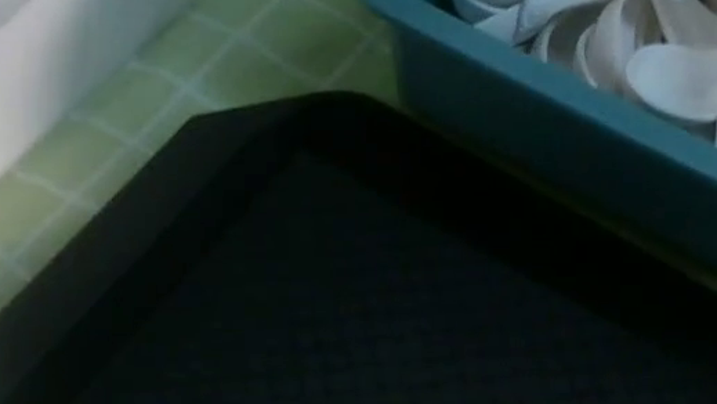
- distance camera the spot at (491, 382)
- 0.494 meters
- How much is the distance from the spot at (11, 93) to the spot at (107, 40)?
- 0.063 meters
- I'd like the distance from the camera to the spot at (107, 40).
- 0.524 meters
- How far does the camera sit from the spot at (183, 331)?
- 0.490 meters
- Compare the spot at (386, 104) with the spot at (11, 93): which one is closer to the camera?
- the spot at (11, 93)
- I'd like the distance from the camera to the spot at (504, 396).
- 0.491 meters
